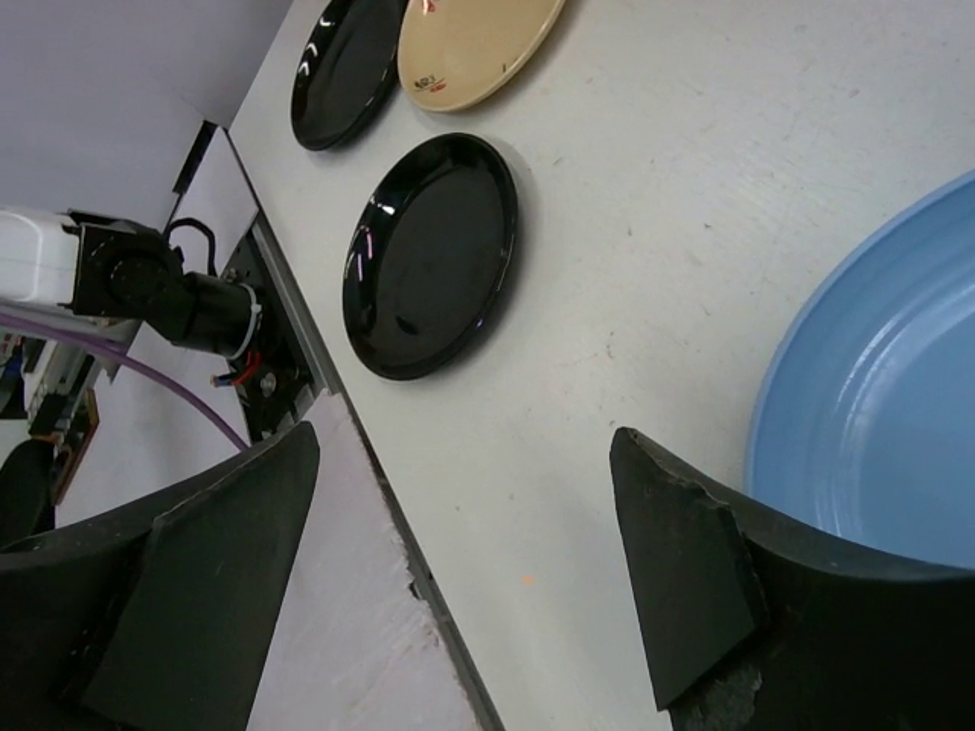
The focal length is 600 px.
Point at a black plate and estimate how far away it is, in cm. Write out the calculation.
Position in the image: (431, 250)
Endpoints: (389, 378), (470, 135)
Apparent size = √((470 − 389)² + (378 − 135)²) = 256 px
Real size ≈ 14.8 cm
Distance from the camera = focal length × real size / apparent size = 600 × 14.8 / 256 = 34.7 cm
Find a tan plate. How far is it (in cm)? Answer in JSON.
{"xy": [462, 46], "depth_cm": 38.8}
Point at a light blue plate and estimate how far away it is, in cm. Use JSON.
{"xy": [861, 442], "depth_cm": 19.5}
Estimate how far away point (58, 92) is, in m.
0.599
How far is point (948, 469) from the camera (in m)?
0.179
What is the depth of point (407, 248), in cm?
38.1
